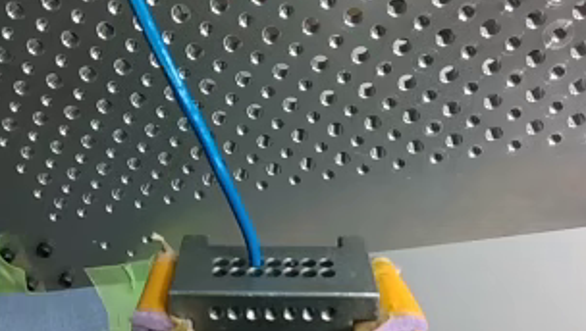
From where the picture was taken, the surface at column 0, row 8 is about 28.4 cm away.
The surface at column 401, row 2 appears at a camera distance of 27.6 cm.
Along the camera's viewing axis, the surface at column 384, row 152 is 32.7 cm out.
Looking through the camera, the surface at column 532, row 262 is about 37.1 cm away.
